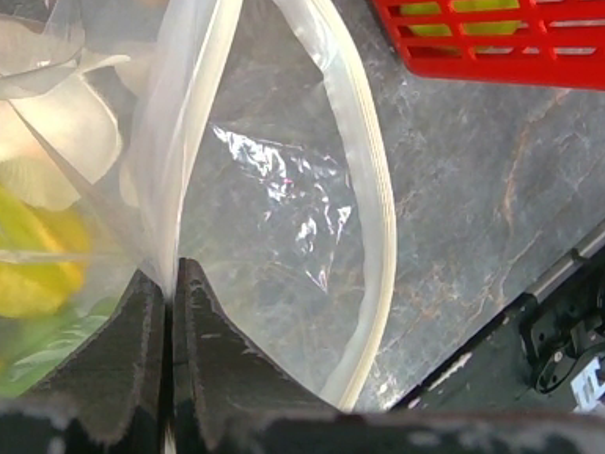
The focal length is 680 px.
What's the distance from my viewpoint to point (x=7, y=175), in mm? 231 mm
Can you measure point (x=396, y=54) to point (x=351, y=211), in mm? 107 mm
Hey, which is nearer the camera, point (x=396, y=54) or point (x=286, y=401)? point (x=286, y=401)
